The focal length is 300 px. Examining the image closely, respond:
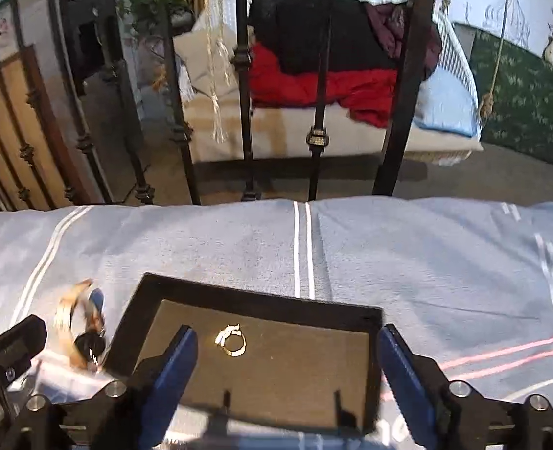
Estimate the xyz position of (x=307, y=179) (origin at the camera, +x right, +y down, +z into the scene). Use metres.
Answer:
(0.126, -0.185, 1.220)

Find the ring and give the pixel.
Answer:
(233, 341)

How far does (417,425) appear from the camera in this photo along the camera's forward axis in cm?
6.7

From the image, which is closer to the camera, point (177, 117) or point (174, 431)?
point (174, 431)

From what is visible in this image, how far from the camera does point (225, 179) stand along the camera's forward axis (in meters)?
1.217

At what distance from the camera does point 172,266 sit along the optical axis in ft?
0.930

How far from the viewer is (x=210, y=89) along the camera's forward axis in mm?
1010

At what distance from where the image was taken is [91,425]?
0.054 m

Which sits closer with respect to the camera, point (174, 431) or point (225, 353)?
point (174, 431)

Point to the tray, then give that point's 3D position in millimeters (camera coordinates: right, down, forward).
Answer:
(262,297), at (-11, 54, 222)

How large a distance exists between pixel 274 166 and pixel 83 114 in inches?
31.14

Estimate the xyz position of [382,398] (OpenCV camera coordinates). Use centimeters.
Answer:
(7.9, 12.8, 18.8)

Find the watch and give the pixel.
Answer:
[75, 329]

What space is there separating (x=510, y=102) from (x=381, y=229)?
6.191 feet

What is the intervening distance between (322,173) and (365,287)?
103.1 cm

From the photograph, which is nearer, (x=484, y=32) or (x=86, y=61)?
(x=86, y=61)

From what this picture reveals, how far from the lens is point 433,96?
0.881 metres

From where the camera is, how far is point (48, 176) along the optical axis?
22.86 inches

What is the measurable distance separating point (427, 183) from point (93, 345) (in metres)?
1.348

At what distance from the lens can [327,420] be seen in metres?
0.181
